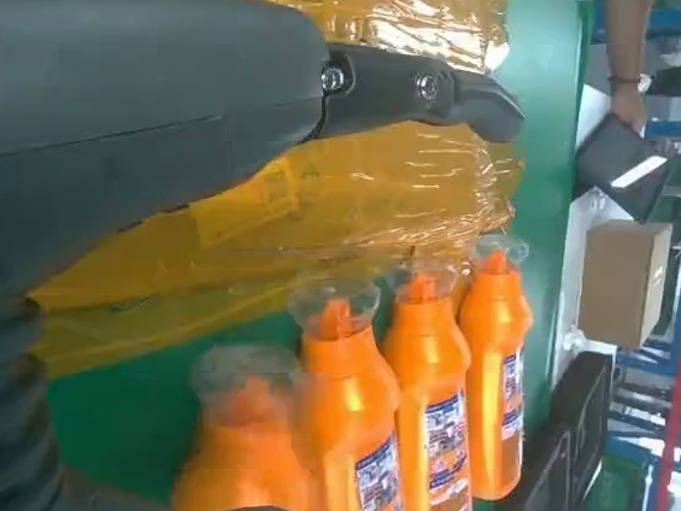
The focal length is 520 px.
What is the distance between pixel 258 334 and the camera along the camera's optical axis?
35.0 centimetres

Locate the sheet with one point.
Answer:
[370, 197]

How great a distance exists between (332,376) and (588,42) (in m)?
0.683

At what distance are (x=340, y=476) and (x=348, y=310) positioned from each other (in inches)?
4.20

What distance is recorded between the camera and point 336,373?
1.102 ft

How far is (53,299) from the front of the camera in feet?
0.820

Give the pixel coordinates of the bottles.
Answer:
[430,389]

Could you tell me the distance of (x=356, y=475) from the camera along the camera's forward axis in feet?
1.106

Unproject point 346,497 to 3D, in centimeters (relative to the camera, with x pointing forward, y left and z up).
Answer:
(33.6, -0.5, -15.7)

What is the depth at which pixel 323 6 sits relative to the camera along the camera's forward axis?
35.1 cm

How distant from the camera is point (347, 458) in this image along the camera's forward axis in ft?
1.090

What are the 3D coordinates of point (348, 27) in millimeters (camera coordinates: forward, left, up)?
(369, -7, 162)

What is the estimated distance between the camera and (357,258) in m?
0.408

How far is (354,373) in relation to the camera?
0.339 m
